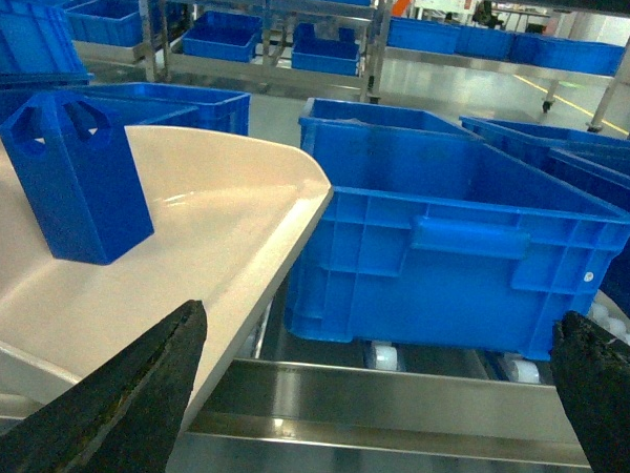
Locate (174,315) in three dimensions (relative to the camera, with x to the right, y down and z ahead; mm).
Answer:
(-30, 17, 92)

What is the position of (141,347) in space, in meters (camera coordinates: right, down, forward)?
(-0.033, 0.021, 0.081)

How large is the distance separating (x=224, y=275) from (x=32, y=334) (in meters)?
0.10

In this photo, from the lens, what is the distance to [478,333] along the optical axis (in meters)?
0.43

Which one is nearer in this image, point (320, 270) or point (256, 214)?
point (256, 214)

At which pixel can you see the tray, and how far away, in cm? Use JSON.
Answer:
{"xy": [224, 221], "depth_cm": 30.0}

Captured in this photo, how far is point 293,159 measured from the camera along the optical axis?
331 millimetres

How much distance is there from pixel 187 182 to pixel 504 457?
37.7 cm

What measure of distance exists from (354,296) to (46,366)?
0.29 m

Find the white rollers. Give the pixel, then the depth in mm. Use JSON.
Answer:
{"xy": [380, 353], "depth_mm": 430}

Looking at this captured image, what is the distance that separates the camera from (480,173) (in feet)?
2.40

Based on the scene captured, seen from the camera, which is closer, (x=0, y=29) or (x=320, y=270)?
(x=320, y=270)

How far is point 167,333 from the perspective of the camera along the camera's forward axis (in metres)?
0.09

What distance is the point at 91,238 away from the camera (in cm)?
24.7

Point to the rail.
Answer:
(401,400)

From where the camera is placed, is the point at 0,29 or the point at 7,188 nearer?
the point at 7,188

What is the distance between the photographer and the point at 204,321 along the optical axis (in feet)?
0.32

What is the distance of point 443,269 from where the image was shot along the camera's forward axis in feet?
1.29

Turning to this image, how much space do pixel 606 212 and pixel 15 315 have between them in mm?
478

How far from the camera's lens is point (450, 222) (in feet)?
1.21

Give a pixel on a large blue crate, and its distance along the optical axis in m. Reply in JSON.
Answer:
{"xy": [454, 243], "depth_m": 0.369}
